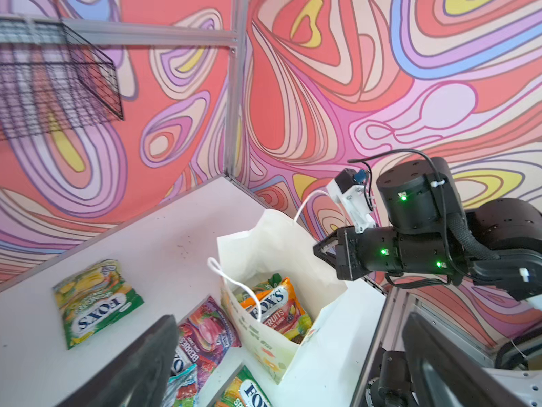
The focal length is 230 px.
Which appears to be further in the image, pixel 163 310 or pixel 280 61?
pixel 280 61

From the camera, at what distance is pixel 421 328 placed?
0.242 ft

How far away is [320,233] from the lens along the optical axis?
0.819 metres

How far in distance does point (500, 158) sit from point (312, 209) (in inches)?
19.42

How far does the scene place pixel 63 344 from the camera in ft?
1.574

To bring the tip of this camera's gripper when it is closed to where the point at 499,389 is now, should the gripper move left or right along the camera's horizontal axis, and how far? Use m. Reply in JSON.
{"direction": "right", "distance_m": 0.049}

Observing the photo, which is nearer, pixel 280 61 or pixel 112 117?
pixel 112 117

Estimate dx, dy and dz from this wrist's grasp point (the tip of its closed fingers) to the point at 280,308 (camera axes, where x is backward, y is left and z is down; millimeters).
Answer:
(-367, -15, 148)

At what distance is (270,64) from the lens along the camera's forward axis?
2.173 feet

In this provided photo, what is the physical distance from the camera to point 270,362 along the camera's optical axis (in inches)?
16.03

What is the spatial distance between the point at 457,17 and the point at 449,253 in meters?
0.416

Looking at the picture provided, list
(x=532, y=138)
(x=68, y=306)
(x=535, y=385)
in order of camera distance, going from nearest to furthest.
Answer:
(x=535, y=385), (x=532, y=138), (x=68, y=306)

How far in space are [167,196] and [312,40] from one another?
2.085 feet

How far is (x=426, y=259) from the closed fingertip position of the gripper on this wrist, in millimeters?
232

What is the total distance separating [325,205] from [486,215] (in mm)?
521

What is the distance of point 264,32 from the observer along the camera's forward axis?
63.6cm

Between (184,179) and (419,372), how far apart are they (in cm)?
85.0

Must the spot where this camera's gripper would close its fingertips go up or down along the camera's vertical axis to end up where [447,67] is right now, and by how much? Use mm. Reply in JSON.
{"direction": "up", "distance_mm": 297}

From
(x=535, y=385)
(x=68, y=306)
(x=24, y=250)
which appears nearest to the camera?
(x=535, y=385)

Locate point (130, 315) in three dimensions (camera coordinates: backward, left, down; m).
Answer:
(-0.533, 0.311, 0.232)

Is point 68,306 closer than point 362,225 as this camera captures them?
No

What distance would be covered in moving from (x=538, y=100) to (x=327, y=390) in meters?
0.653

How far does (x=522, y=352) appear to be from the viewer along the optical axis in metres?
0.521

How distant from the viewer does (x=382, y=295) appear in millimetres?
670

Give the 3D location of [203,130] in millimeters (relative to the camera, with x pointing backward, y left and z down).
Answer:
(-790, 226, -235)

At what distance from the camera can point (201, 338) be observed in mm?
486

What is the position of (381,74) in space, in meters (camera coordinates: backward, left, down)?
(-0.490, -0.249, -0.271)
